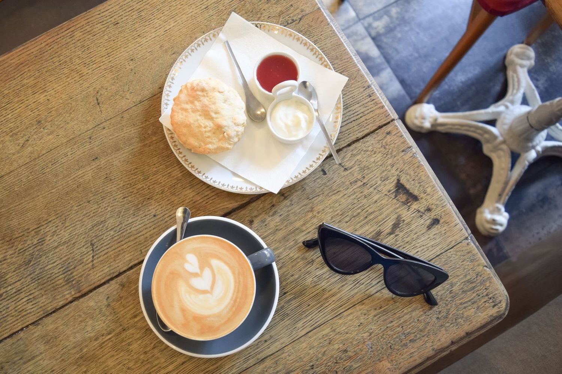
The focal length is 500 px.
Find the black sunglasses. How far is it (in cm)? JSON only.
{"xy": [374, 253], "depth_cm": 53.0}
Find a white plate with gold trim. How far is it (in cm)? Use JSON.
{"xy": [216, 168], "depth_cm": 56.0}
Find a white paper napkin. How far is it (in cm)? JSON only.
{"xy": [257, 135], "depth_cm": 57.0}
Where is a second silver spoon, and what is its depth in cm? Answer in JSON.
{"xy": [250, 97], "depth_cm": 57.2}
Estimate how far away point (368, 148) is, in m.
0.578
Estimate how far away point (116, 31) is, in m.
0.596
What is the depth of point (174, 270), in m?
0.493
